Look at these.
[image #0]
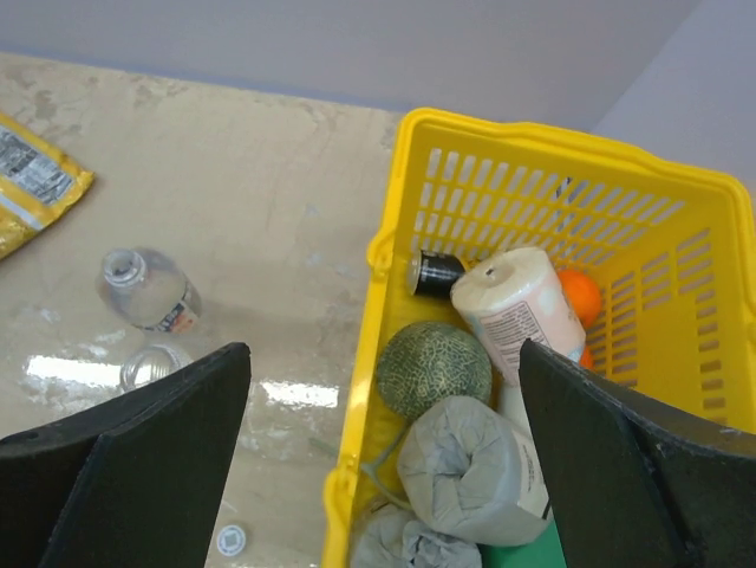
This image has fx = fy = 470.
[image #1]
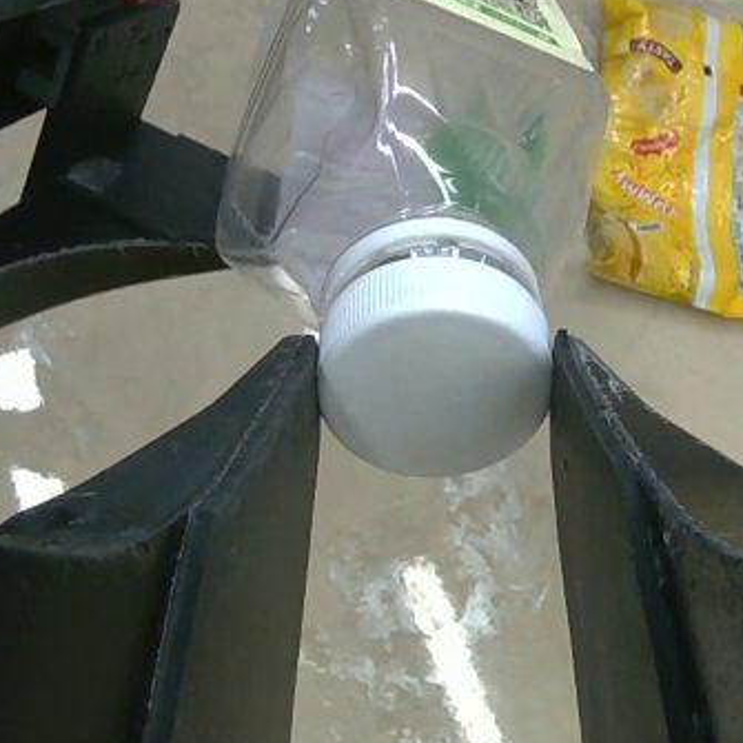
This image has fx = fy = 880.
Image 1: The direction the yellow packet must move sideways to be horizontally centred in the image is left.
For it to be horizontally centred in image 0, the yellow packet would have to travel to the right.
